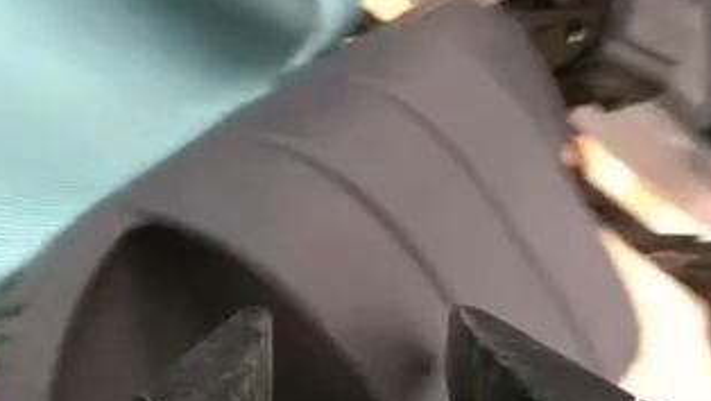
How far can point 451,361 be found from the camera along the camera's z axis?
0.337 ft

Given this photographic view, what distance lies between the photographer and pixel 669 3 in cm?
50.0

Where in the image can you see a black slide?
(413, 182)

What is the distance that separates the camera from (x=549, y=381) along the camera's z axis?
8.1 centimetres

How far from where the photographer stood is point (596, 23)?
1.641 ft

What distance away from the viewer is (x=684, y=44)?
50.7cm

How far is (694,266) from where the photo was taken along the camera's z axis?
57.7cm

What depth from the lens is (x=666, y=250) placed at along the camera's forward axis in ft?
1.918
